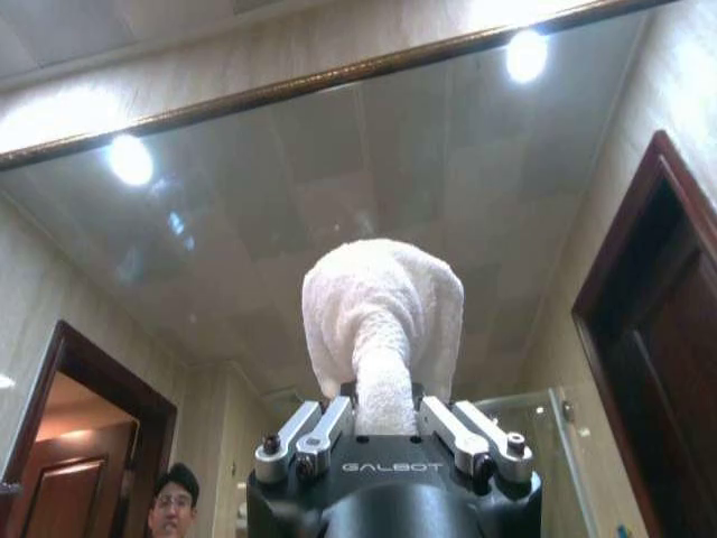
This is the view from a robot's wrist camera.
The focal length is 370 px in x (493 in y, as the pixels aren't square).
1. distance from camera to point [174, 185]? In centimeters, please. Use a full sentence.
The distance from the camera to point [174, 185] is 135.2 cm.
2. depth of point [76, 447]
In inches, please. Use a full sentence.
From where the picture was taken, point [76, 447] is about 78.8 in away.
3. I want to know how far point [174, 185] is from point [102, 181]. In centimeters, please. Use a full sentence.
The distance separating point [174, 185] and point [102, 181] is roughly 24.6 cm.
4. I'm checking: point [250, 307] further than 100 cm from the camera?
yes
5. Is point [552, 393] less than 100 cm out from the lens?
no
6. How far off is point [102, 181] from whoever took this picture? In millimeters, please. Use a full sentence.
Point [102, 181] appears at a camera distance of 1314 mm.
